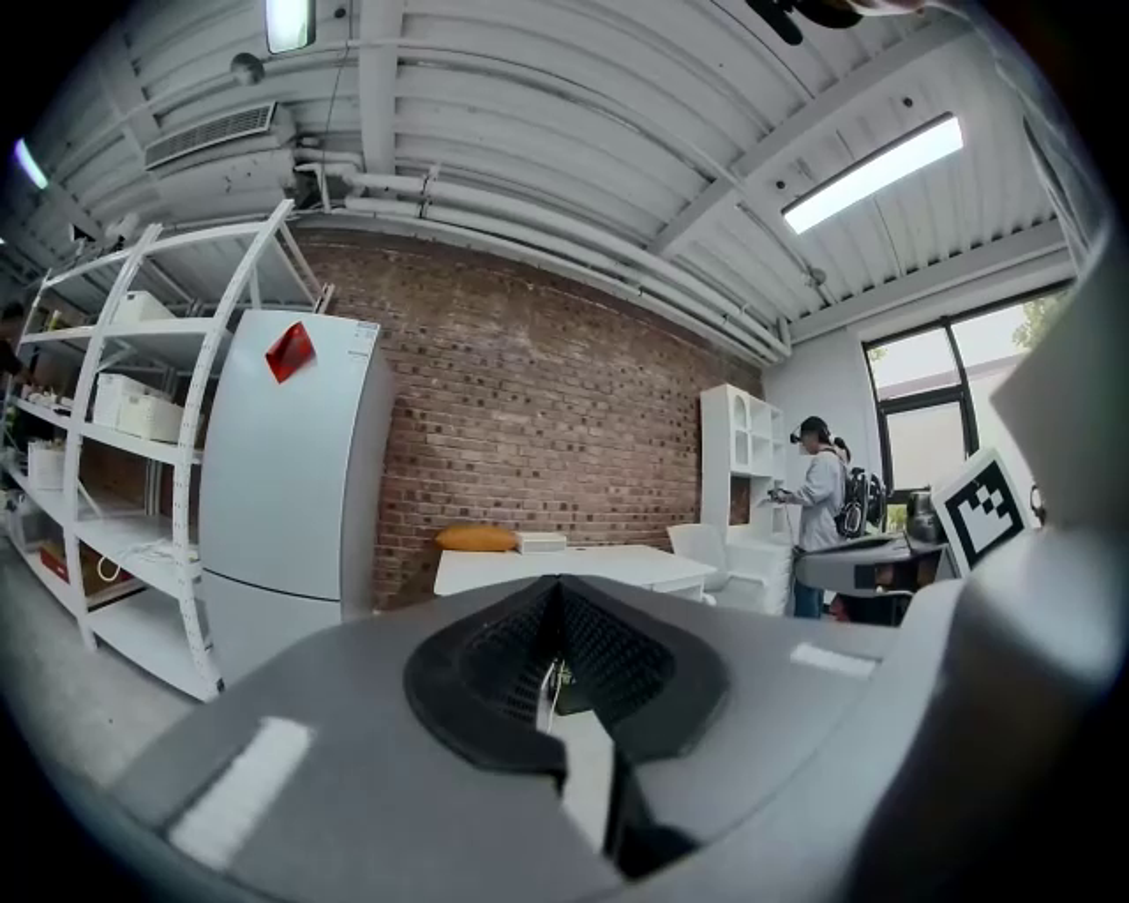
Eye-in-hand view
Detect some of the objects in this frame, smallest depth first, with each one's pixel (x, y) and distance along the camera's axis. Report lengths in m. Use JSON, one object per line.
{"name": "orange cushion", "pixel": [478, 538], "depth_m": 1.175}
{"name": "white storage box", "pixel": [528, 542], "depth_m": 1.256}
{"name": "white chair", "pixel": [750, 574], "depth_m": 1.441}
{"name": "white bookcase", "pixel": [743, 434], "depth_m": 1.884}

